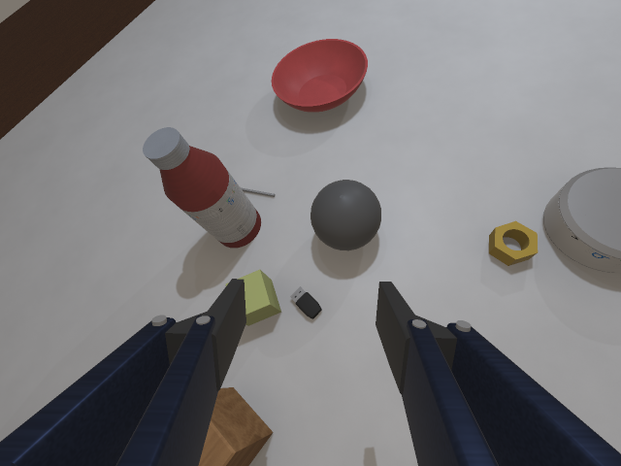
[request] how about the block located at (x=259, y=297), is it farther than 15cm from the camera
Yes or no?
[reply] yes
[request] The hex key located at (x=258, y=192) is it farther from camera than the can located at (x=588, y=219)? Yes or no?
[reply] yes
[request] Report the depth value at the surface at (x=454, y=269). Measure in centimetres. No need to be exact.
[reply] approx. 27cm
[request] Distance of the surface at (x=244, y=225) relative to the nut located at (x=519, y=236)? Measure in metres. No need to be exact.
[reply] approx. 0.26m
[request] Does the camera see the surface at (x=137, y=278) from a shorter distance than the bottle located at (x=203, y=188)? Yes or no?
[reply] no
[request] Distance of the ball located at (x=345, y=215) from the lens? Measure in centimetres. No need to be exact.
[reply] approx. 25cm
